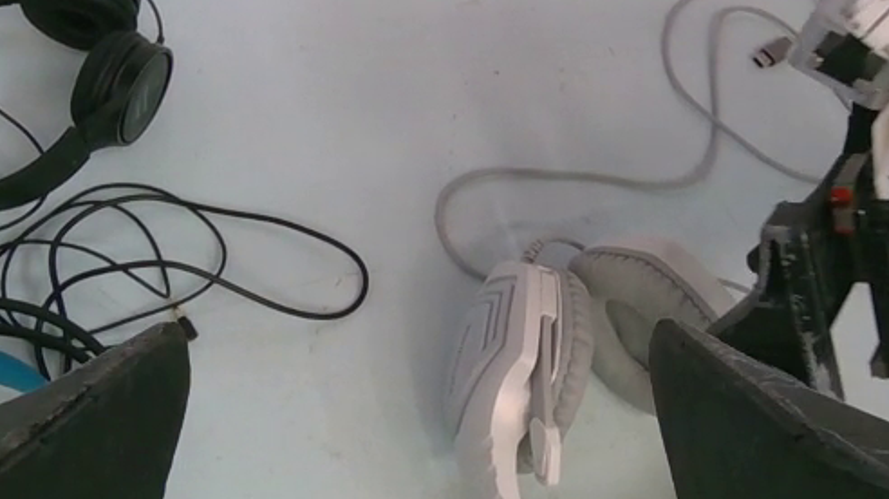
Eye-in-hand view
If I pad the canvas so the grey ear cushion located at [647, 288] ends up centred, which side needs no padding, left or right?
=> left
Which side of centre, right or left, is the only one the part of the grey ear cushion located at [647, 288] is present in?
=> right
